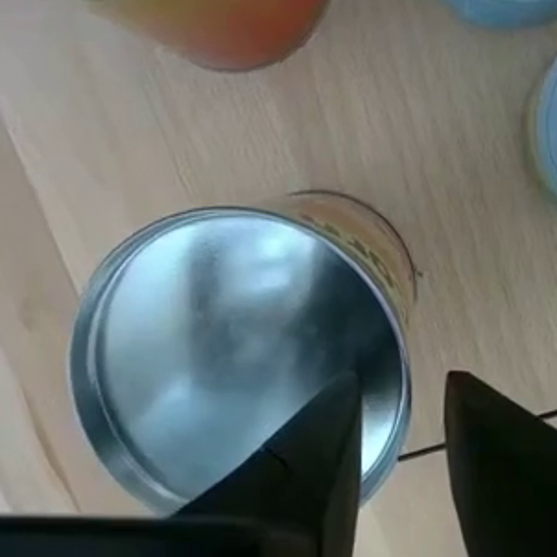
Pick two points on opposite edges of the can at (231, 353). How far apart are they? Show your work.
Physical size ≈ 6.5 cm
Edge pixels: (70, 364), (405, 342)
Size in the image = √((405 − 70)² + (364 − 342)²) = 336 px
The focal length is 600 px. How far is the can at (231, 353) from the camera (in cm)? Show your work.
Depth = focal length × physical size / size in the image = 600 × 6.5 / 336 = 11.6 cm
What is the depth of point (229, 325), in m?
0.116
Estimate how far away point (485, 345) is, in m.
0.205
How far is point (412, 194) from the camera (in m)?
0.199
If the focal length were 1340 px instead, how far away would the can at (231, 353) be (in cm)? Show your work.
Depth = focal length × physical size / size in the image = 1340 × 6.5 / 336 = 25.9 cm
